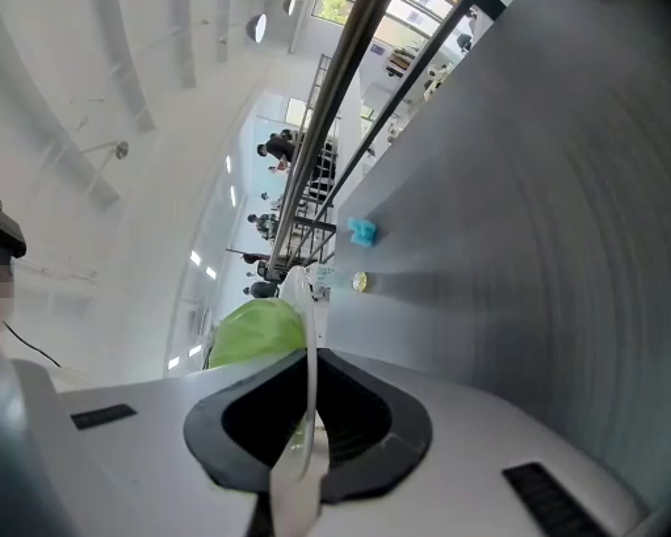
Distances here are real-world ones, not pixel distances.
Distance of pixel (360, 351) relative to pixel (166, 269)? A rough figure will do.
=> About 2.9m apart.
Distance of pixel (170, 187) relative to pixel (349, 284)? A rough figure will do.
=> About 3.2m apart.
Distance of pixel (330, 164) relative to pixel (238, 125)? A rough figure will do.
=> About 1.9m apart.
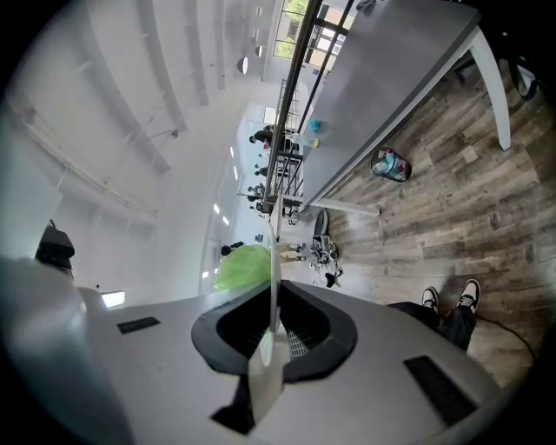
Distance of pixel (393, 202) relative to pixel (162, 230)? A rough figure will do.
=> About 3.8m apart.
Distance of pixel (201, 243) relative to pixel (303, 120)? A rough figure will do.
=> About 2.9m apart.
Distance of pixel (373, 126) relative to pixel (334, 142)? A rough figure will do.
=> About 0.3m apart.
